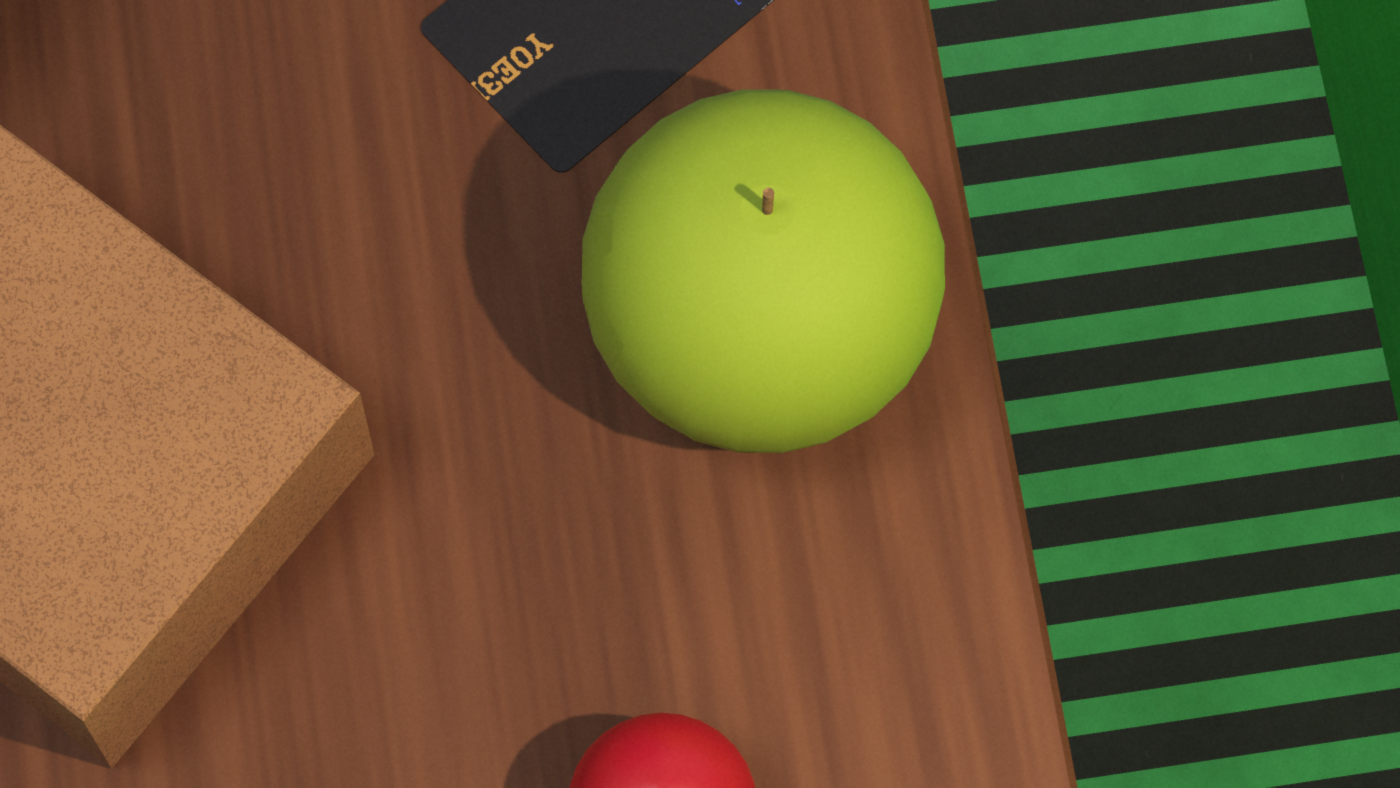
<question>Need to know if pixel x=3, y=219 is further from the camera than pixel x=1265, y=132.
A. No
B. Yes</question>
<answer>A</answer>
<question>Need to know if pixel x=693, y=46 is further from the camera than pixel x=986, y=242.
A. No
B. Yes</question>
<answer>A</answer>
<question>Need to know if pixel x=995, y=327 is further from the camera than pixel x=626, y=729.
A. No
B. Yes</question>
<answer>B</answer>
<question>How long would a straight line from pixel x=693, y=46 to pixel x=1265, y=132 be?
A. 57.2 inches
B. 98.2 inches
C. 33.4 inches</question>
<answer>C</answer>
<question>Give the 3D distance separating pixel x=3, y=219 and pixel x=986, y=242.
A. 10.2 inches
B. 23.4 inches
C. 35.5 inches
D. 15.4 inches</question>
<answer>C</answer>
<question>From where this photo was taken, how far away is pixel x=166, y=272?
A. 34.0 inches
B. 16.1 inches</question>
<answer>A</answer>
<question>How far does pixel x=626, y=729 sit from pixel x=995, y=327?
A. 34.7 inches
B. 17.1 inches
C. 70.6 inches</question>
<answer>A</answer>
